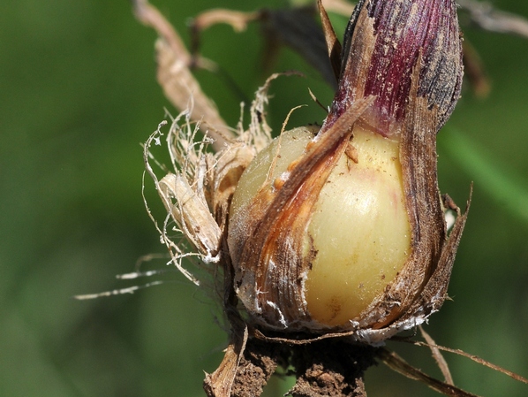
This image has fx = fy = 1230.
Prompt: Let's figure out how wide the brown papery husk located at (292, 253) is. Report lengths in mm.
Response: 20 millimetres

Prompt: need width of the pale yellow bulb located at (344, 221)
Report lengths in mm.
Response: 16 millimetres

Prompt: Give me the direct distance from the pale yellow bulb located at (344, 221) to the brown papery husk located at (292, 253). Report lengths in mm.
Response: 5 millimetres

